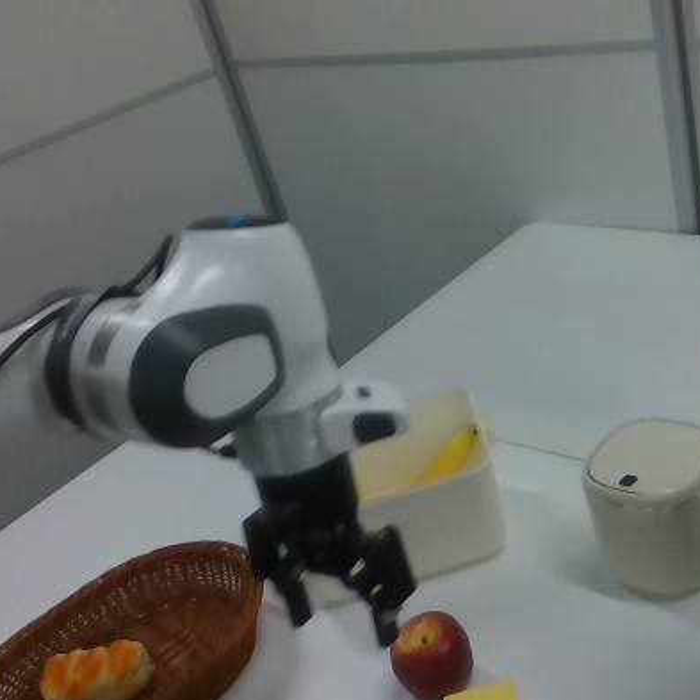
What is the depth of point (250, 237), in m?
0.71
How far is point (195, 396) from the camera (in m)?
0.67
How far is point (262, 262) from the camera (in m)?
0.72
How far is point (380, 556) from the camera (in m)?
0.81
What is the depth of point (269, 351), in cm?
71.4
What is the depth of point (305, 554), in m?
0.85
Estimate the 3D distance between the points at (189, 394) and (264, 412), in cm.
9.4
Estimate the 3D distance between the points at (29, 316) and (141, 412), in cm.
13.8
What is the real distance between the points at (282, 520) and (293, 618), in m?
0.13
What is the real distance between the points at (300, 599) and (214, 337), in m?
0.30
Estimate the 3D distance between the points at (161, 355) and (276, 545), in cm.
27.6
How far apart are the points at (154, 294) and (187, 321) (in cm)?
3.8
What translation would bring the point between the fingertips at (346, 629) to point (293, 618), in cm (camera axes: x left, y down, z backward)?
4.6, -0.7, -1.2
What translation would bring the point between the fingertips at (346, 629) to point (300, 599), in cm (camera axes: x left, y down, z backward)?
4.1, -2.3, -1.4
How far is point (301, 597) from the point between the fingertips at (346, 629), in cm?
4.9
